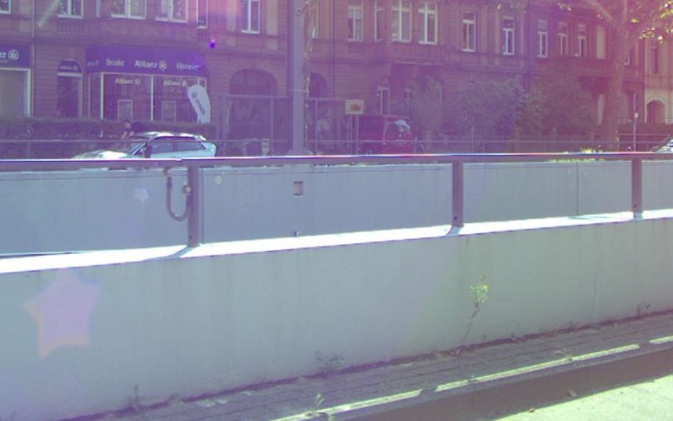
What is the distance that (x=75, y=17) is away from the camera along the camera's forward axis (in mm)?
31864

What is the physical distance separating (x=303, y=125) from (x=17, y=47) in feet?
65.4

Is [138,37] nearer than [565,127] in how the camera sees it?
Yes

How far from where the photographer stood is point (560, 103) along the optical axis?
43770 millimetres

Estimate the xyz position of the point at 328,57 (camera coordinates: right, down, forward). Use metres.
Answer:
(-0.48, -7.34, 41.10)

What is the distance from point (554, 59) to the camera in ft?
146

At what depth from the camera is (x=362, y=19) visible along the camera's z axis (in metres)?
42.4

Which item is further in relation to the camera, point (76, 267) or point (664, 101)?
point (664, 101)

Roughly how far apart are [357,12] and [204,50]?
977 centimetres

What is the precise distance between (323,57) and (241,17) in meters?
4.87

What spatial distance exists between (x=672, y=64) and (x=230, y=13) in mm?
36793

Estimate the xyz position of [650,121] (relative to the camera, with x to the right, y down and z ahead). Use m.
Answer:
(16.92, -4.94, 49.61)

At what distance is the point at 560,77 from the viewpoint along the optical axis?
43.7 m

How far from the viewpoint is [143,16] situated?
32469mm

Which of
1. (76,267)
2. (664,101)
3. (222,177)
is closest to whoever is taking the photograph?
(76,267)

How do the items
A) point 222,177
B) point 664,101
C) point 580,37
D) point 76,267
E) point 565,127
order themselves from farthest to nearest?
point 664,101, point 580,37, point 565,127, point 222,177, point 76,267

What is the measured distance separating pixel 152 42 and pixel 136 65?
3.89ft

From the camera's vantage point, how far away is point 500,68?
164 feet

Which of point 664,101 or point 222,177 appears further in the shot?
point 664,101

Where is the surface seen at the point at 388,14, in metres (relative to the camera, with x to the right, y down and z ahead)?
(2.63, -9.85, 43.61)

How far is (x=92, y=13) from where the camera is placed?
31.6 m

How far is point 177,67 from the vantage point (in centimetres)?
3357

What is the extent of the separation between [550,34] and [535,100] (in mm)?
9748
